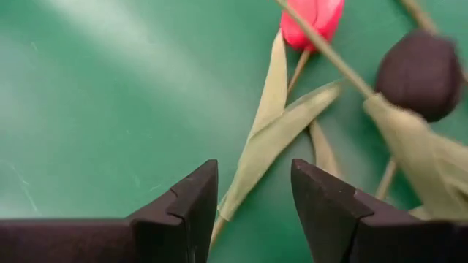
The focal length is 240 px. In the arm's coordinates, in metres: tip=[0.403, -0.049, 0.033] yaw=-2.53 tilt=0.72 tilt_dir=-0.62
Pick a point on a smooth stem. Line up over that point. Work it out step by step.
Smooth stem: at (314, 36)
Spot straight below the gripper: (264, 177)
Offset right in the picture ~ 0.033 m
Offset up in the picture ~ 0.071 m
Picture right, in the arm's axes = (cos(yaw), sin(yaw)) = (cos(-2.53), sin(-2.53)) = (-0.819, -0.574)
Picture up, in the arm's axes = (-sin(yaw), cos(yaw)) = (0.574, -0.819)
Move = offset right * picture right + offset up * picture up = 0.033 * (-0.819, -0.574) + 0.071 * (0.574, -0.819) = (0.014, -0.077) m
New position = tip + move = (0.403, -0.049) + (0.014, -0.077) = (0.417, -0.126) m
Length of the move = sqrt(0.014**2 + (-0.077)**2) = 0.078 m
Lined up before moving (within 0.02 m)? 0.078 >= 0.02, so no
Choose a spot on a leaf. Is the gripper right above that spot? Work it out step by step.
Leaf: at (268, 142)
Spot straight below the gripper: (264, 177)
Offset right in the picture ~ 0.004 m
Offset up in the picture ~ 0.018 m
Picture right, in the arm's axes = (cos(yaw), sin(yaw)) = (cos(-2.53), sin(-2.53)) = (-0.819, -0.574)
Picture up, in the arm's axes = (-sin(yaw), cos(yaw)) = (0.574, -0.819)
Move = offset right * picture right + offset up * picture up = 0.004 * (-0.819, -0.574) + 0.018 * (0.574, -0.819) = (0.007, -0.017) m
New position = tip + move = (0.403, -0.049) + (0.007, -0.017) = (0.410, -0.066) m
Length of the move = sqrt(0.007**2 + (-0.017)**2) = 0.018 m
Lined up (within 0.02 m)? 0.018 < 0.02, so yes
